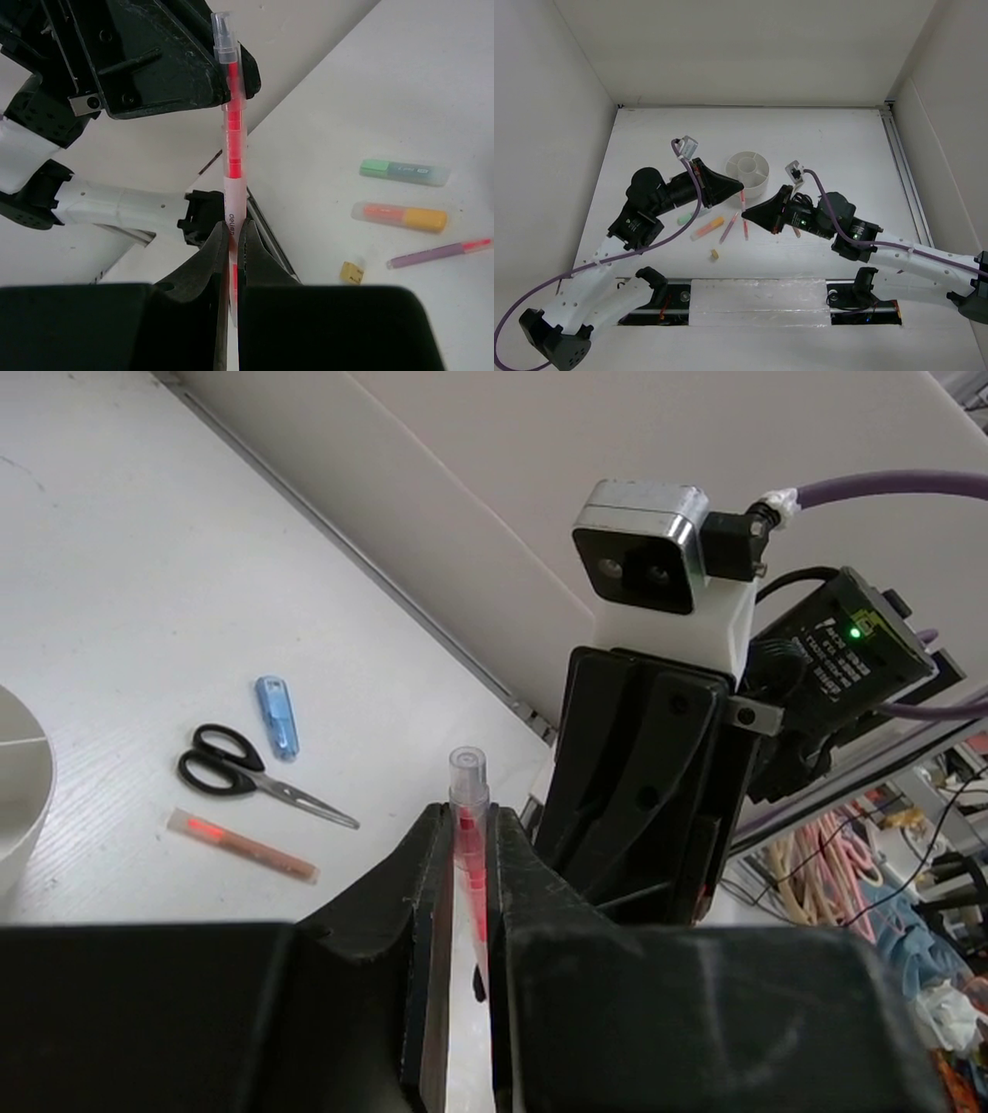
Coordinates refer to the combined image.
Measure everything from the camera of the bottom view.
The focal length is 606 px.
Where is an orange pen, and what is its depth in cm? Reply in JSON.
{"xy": [239, 849], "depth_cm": 46.0}
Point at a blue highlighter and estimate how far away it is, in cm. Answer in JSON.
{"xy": [275, 716], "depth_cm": 54.0}
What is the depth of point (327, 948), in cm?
4.3
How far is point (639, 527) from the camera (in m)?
0.19
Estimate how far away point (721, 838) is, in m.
0.23
